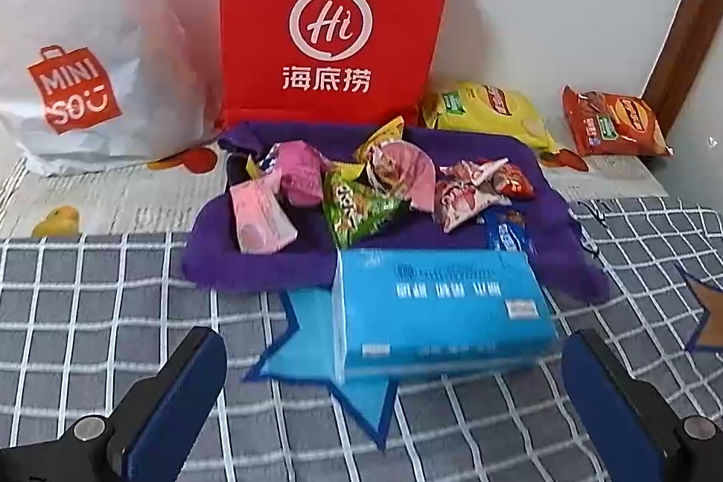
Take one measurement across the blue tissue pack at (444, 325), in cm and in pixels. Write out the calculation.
Real span ≈ 9.1 cm
Opposite edges: (440, 250), (447, 372)
Apparent span = √((447 − 440)² + (372 − 250)²) = 122 px
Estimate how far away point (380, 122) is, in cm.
51.6
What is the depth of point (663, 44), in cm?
65.3
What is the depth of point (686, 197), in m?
0.68
